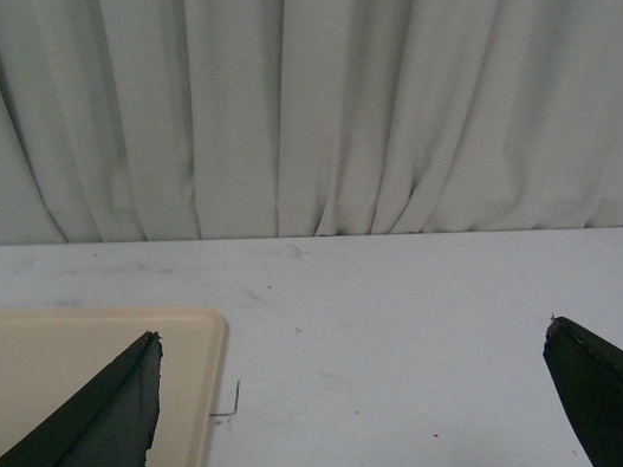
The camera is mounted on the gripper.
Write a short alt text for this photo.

A gripper's dark fingers over a scuffed white table with a flat board at the left and a curtain behind.

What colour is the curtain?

Light grey

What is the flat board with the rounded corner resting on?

It is resting on the white tabletop.

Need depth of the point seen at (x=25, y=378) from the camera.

0.411 m from the camera.

